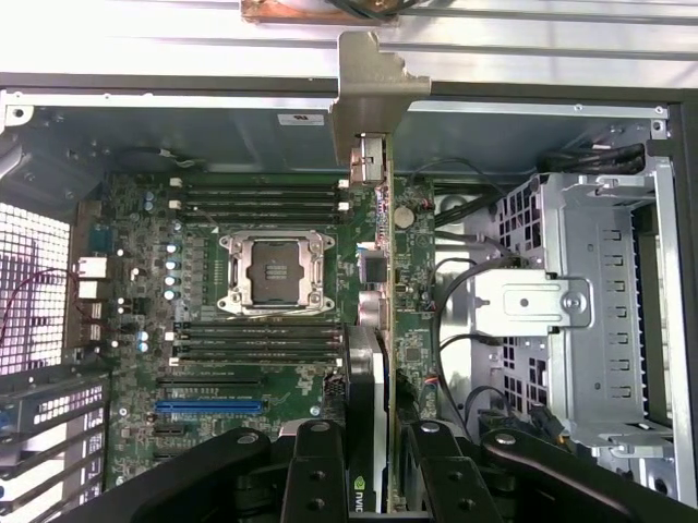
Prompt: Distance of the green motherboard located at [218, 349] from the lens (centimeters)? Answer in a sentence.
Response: The green motherboard located at [218, 349] appears at a camera distance of 37.3 centimeters.

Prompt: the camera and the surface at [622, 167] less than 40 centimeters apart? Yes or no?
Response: Yes

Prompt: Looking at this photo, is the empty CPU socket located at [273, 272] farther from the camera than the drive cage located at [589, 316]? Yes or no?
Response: Yes

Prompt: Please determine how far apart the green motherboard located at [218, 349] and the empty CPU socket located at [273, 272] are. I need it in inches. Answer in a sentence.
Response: The Euclidean distance from the green motherboard located at [218, 349] to the empty CPU socket located at [273, 272] measures 3.2 inches.

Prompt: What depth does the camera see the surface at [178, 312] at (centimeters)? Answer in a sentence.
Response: Relative to the camera, the surface at [178, 312] sits at a depth of 37.8 centimeters.

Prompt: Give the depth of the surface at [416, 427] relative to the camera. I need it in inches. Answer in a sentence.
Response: In camera coordinates, the surface at [416, 427] has a depth of 4.2 inches.

